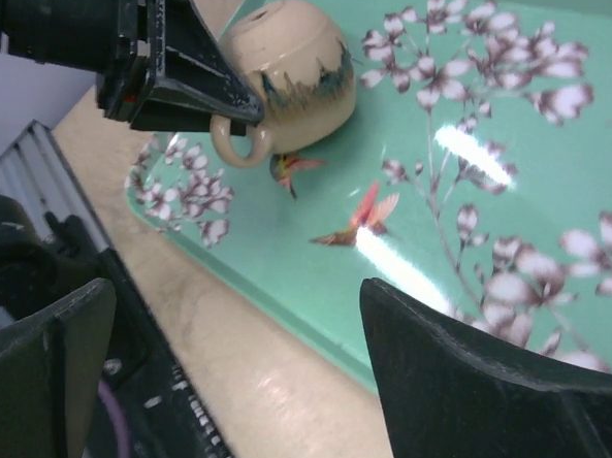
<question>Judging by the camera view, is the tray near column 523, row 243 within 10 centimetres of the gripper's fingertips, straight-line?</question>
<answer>Nope</answer>
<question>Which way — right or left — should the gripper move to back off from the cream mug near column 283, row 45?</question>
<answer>Left</answer>
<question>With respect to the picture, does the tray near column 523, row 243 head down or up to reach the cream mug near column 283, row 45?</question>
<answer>Up</answer>
